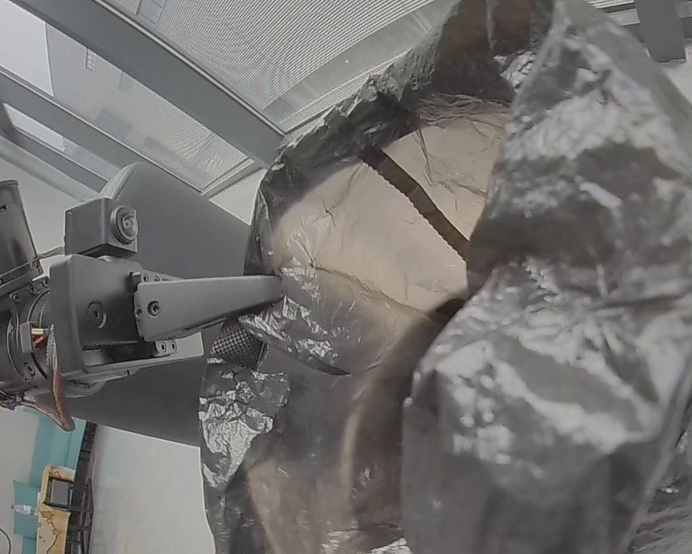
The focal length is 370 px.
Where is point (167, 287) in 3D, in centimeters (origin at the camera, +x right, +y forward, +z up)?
(-9.0, 18.7, -0.2)

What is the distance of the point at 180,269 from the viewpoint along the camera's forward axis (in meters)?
0.389

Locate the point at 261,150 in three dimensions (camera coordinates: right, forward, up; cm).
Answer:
(-36.3, 159.1, 53.1)

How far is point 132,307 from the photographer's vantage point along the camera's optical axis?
0.624 feet

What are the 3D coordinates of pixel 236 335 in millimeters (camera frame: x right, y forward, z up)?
(-57, 192, -28)

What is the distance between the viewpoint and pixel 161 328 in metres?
0.187

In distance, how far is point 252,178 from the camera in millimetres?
1839

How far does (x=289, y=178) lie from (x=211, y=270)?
0.829ft

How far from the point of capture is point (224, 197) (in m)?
2.145

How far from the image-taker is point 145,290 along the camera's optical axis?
0.613 ft

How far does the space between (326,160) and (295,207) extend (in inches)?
1.12

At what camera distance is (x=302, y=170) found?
0.190m

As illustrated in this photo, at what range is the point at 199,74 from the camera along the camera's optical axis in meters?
1.429

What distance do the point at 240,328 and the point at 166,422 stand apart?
0.322 meters

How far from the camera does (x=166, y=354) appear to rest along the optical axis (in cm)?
20.2
